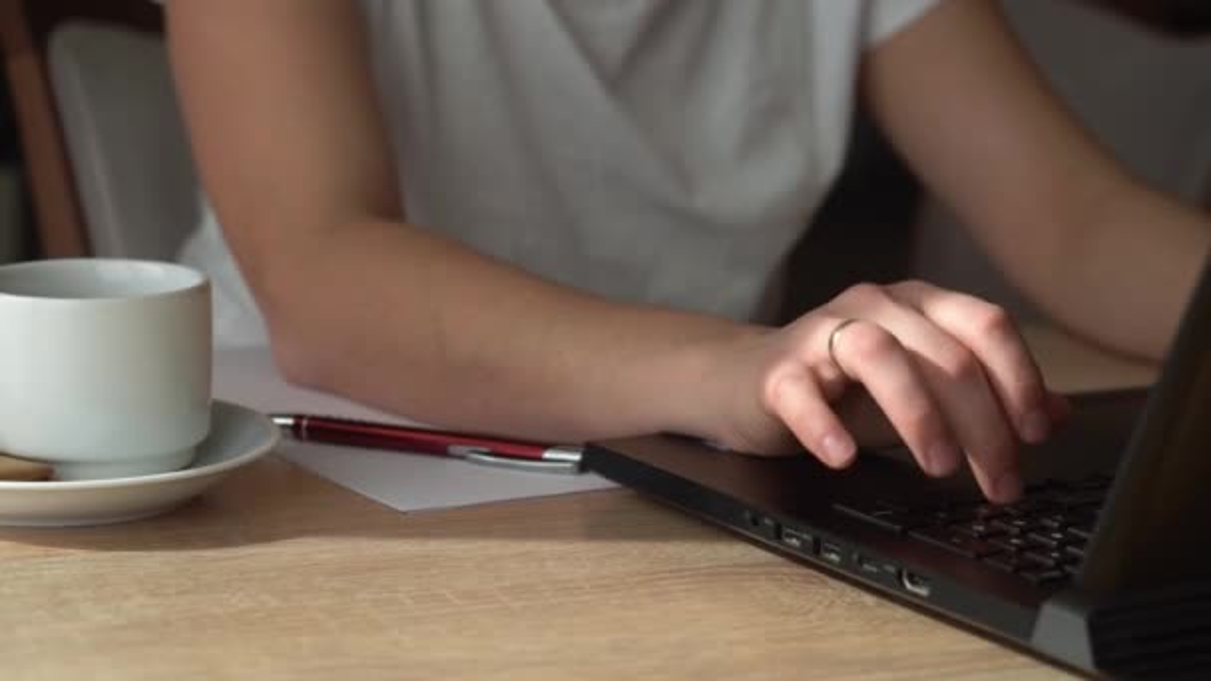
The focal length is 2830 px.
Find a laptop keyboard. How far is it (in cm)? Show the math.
Location: (1002, 528)
Opposite edges: (835, 506), (1092, 528)
Span in pixels = √((1092 − 835)² + (528 − 506)²) = 258 px
True span ≈ 9.1 cm
Depth = focal length × true span ÷ span in pixels = 2830 × 9.1 ÷ 258 = 99.8 cm
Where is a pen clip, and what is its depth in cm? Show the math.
Location: (524, 462)
Opposite edges: (463, 456), (578, 470)
Span in pixels = √((578 − 463)² + (470 − 456)²) = 116 px
True span ≈ 4.7 cm
Depth = focal length × true span ÷ span in pixels = 2830 × 4.7 ÷ 116 = 114.7 cm
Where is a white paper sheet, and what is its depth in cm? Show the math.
Location: (369, 464)
Opposite edges: (218, 385), (612, 484)
Span in pixels = √((612 − 218)² + (484 − 385)²) = 406 px
True span ≈ 16.3 cm
Depth = focal length × true span ÷ span in pixels = 2830 × 16.3 ÷ 406 = 113.6 cm
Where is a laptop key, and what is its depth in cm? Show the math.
Location: (883, 516)
Opposite edges: (833, 504), (933, 522)
Span in pixels = √((933 − 833)² + (522 − 504)²) = 102 px
True span ≈ 3.6 cm
Depth = focal length × true span ÷ span in pixels = 2830 × 3.6 ÷ 102 = 99.9 cm
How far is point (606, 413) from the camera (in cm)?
117.4
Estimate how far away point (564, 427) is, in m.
1.197
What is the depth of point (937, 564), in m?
0.960
